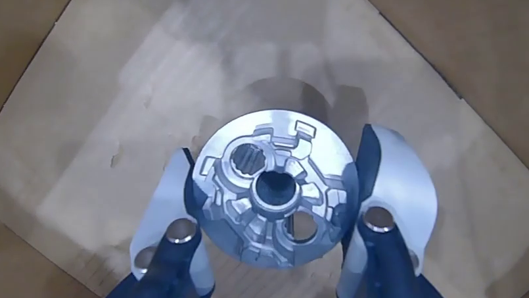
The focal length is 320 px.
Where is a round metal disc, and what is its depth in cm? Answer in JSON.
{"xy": [274, 189], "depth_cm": 10.3}
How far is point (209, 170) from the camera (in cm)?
10.4
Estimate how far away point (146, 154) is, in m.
0.163
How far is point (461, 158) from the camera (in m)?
0.165
